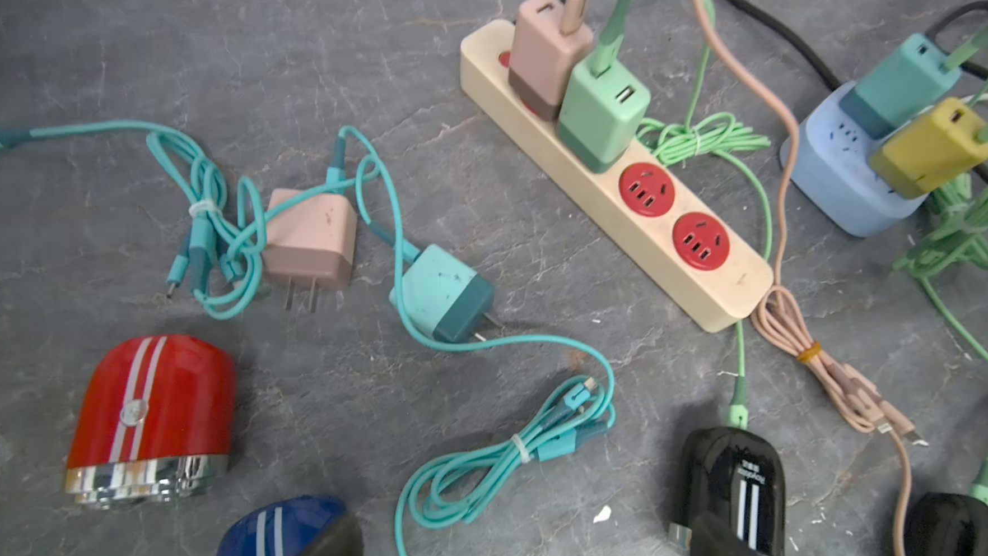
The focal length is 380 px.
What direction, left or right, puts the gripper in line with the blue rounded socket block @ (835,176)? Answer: right
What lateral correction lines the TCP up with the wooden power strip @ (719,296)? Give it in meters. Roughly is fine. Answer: right by 0.11m
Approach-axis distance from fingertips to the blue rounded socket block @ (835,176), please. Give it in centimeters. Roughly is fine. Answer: roughly 22cm
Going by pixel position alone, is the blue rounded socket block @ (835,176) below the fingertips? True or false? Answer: false
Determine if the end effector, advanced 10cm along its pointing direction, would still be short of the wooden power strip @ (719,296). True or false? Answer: true
